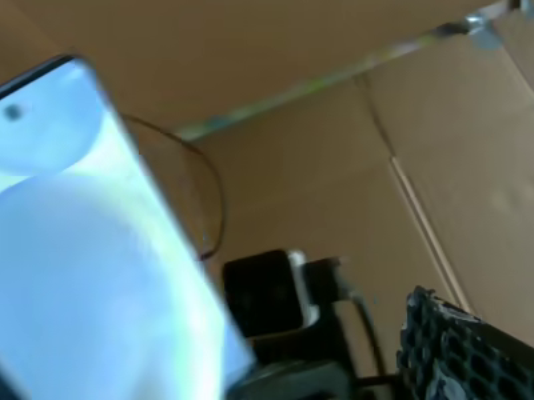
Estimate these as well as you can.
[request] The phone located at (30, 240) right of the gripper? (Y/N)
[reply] N.
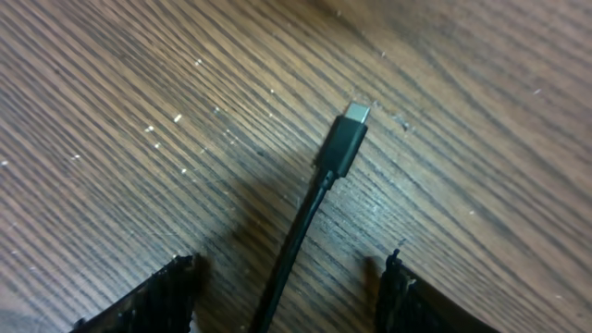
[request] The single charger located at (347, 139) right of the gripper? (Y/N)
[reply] Y.
